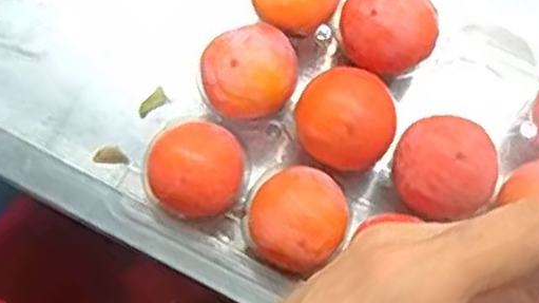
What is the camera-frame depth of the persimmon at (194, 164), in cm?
33.1
